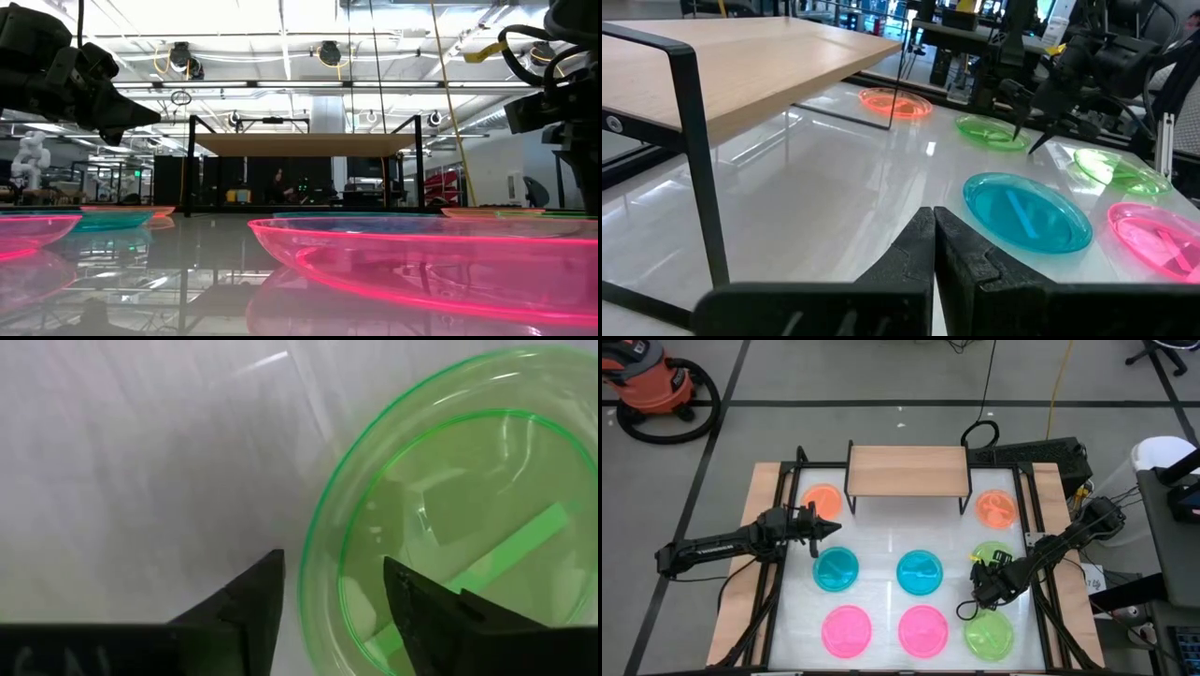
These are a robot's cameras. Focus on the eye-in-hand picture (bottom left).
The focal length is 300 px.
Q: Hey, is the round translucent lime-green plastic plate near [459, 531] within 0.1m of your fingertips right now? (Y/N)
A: Y.
